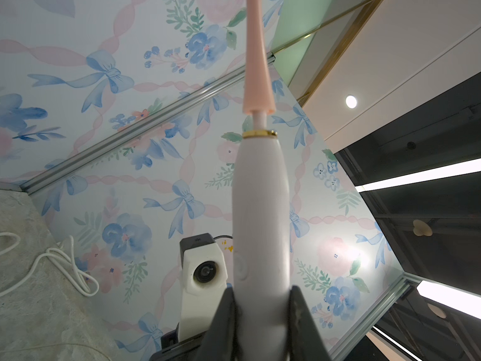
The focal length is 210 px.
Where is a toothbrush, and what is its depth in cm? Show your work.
Pixel: (259, 190)
Opposite edges: (234, 172), (286, 172)
Span in the image = 286 − 234 = 52 px
Actual span ≈ 2.0 cm
Depth = focal length × actual span ÷ span in the image = 210 × 2.0 ÷ 52 = 8.1 cm
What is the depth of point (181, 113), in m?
0.77
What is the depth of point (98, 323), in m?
0.58
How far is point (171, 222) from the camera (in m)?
0.72
